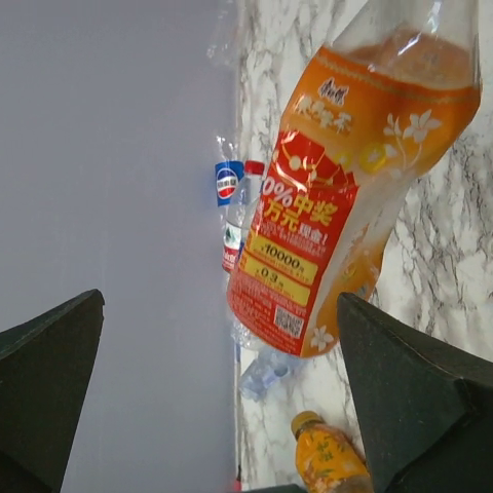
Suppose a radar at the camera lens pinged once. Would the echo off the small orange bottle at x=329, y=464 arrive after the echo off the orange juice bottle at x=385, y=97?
yes
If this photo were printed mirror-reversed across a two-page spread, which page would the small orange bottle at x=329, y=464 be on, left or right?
left
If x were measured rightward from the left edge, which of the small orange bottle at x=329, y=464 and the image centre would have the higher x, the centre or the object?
the object
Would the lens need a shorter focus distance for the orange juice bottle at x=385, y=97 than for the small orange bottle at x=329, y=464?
yes
